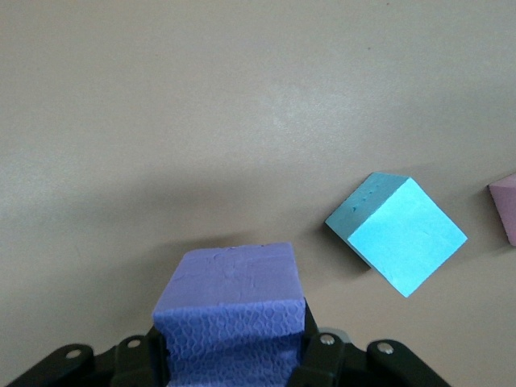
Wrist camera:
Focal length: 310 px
**Question:** If the robot picked up the light blue block at pixel x=389, y=221, would it need to carry it left or right to reach the purple block at pixel x=228, y=314?
**Answer:** left

**Question:** Benchmarked against the purple block at pixel x=228, y=314, is the light blue block at pixel x=389, y=221 farther or closer from the viewer's standpoint?
**Answer:** farther

**Question:** Which way does the light blue block at pixel x=389, y=221 have to go in the picture to reach the purple block at pixel x=228, y=314? Up or down?
**Answer:** down

**Question:** Does the light blue block at pixel x=389, y=221 have a width larger than 5.3 centimeters?
**Answer:** yes

